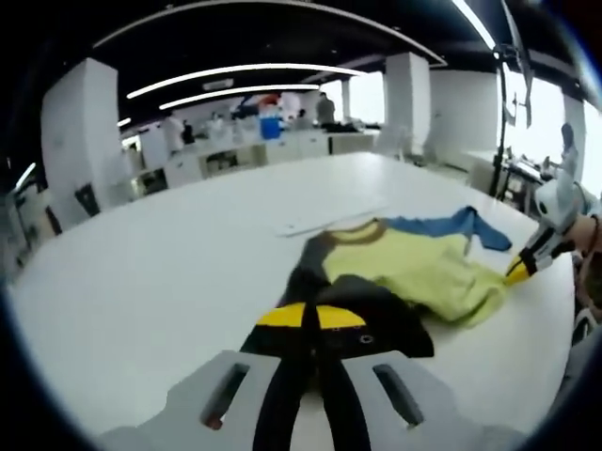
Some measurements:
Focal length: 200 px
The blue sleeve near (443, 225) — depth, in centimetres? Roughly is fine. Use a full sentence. The distance between the lens and the blue sleeve near (443, 225) is 38 centimetres.
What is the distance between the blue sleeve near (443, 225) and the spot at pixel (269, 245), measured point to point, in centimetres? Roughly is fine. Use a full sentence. The 3D distance between the blue sleeve near (443, 225) and the spot at pixel (269, 245) comes to 38 centimetres.
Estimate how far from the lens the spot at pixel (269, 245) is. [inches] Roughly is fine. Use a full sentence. The z-distance from the camera to the spot at pixel (269, 245) is 14 inches.
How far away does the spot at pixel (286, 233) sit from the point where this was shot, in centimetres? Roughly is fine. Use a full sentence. The distance from the camera to the spot at pixel (286, 233) is 39 centimetres.
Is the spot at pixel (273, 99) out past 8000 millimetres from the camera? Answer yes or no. No.
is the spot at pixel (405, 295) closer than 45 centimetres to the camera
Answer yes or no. Yes.
